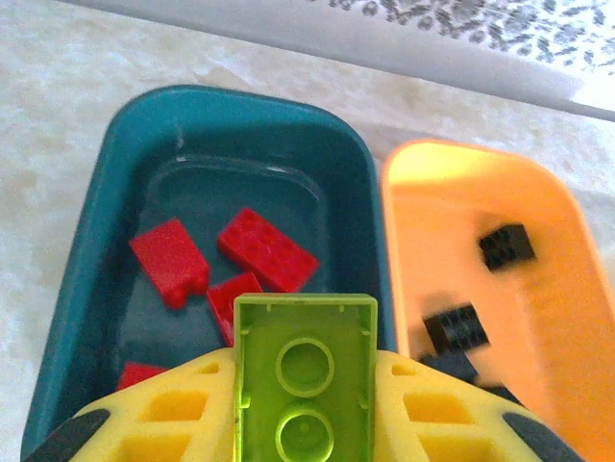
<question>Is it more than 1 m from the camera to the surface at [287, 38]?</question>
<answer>no</answer>
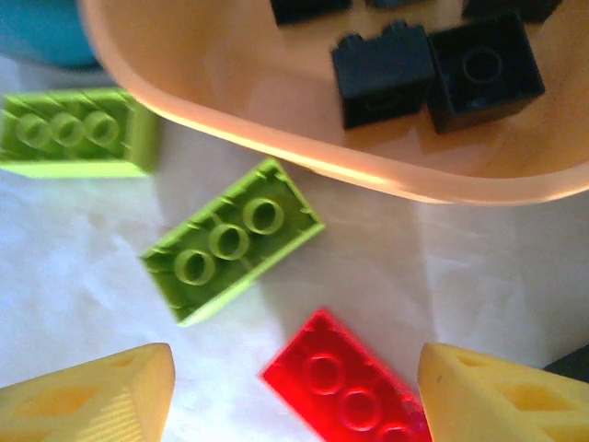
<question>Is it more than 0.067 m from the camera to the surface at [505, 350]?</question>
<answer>yes</answer>
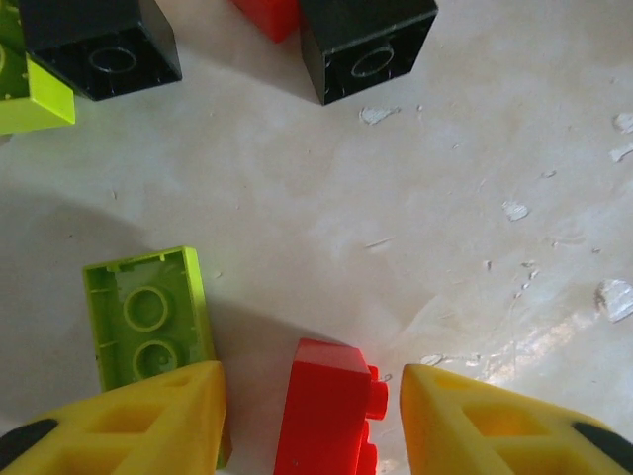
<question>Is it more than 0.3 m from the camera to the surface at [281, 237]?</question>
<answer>no</answer>
